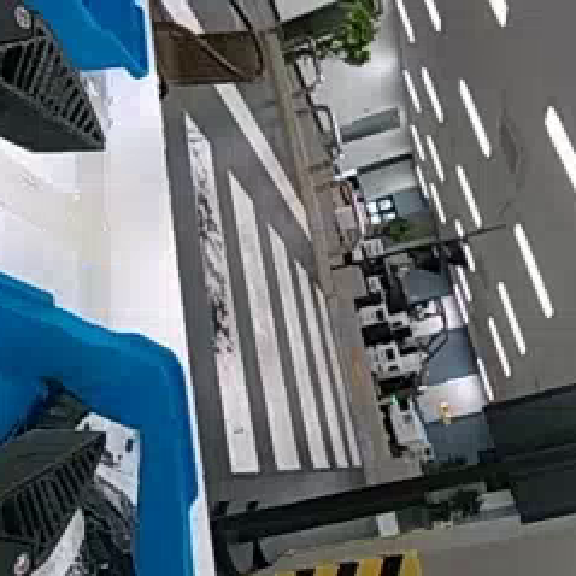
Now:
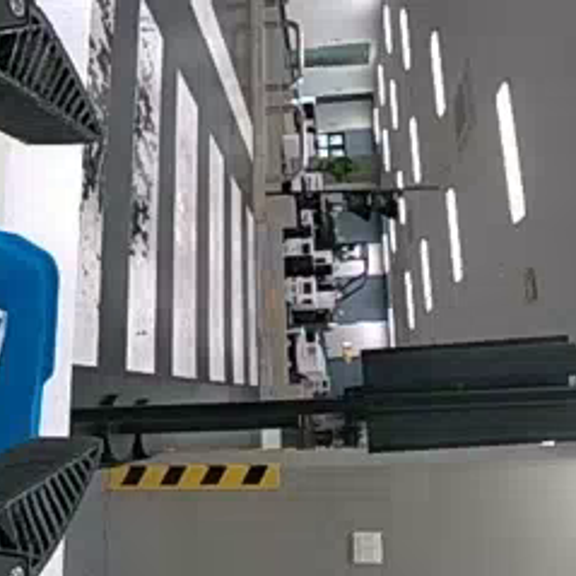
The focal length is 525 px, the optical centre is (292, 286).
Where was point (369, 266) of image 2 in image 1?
[448, 320]
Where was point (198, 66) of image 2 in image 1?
[245, 163]
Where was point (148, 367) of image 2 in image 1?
[251, 466]
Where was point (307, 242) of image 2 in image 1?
[380, 308]
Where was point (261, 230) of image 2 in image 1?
[333, 304]
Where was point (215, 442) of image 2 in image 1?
[335, 536]
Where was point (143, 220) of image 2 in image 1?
[222, 316]
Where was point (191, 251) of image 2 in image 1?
[272, 339]
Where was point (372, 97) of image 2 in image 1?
[411, 157]
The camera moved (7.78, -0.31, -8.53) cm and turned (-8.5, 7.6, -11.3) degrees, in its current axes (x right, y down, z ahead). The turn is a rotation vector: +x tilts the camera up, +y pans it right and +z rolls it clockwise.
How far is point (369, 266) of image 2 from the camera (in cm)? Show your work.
Same point in image 1: (448, 320)
Lens distortion: small
With the camera's turn undone = (448, 320) rotated by (8.5, -7.6, 11.3) degrees = (373, 265)
Parallax in x = 373 - 369 = 4 px, too small to triangulate
Estimated depth ≈ 828.3 cm
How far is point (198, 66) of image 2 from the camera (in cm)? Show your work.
Same point in image 1: (245, 163)
Lens distortion: small
With the camera's turn undone = (245, 163) rotated by (8.5, -7.6, 11.3) degrees = (205, 60)
Parallax in x = 205 - 198 = 7 px, too small to triangulate
Estimated depth ≈ 443.0 cm
